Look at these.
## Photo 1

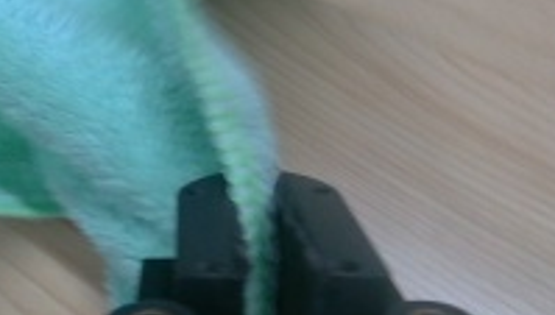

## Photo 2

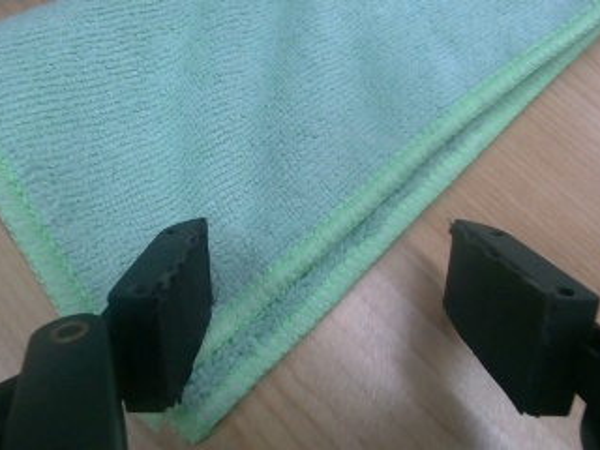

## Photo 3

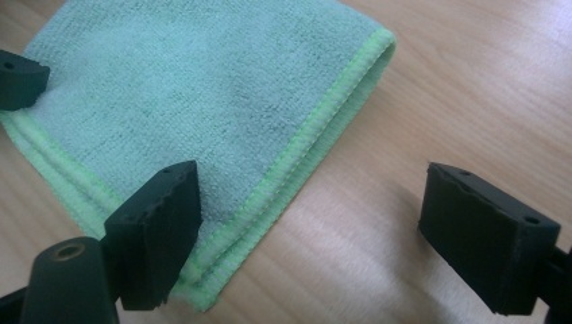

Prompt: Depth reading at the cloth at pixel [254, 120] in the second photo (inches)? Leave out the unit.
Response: 5

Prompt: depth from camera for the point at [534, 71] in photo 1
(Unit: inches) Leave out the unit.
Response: 8

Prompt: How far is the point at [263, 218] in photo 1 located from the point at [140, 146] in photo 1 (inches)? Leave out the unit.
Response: 2

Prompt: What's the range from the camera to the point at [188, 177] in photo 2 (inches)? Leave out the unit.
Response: 4

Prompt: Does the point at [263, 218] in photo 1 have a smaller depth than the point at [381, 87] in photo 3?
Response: yep

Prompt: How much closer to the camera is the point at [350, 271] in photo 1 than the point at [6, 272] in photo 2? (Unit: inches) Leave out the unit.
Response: 1

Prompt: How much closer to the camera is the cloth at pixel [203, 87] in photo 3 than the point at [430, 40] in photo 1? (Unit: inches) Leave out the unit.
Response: 4

